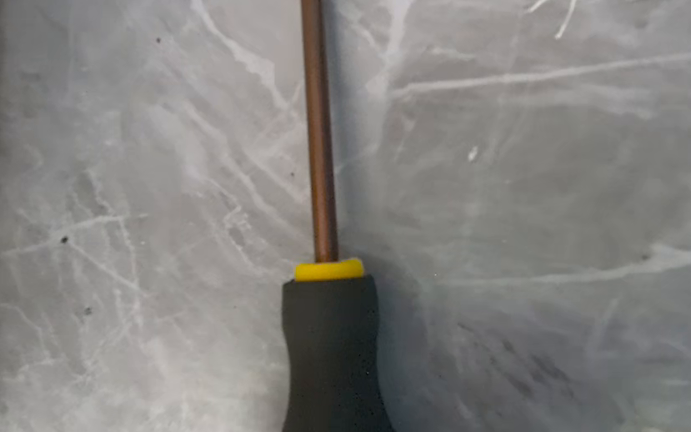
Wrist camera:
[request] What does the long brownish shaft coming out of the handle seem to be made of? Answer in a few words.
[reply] Metal
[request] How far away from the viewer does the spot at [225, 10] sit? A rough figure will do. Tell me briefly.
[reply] The spot at [225, 10] lies at roughly 5 inches from the camera.
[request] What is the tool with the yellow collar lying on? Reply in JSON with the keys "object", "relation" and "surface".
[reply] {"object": "screwdriver", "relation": "on", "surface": "grey marble-patterned surface"}
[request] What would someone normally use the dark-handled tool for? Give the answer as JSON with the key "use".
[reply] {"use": "turning screws to tighten or loosen them"}
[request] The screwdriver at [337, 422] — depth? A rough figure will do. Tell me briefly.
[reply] The depth of the screwdriver at [337, 422] is 4 inches.
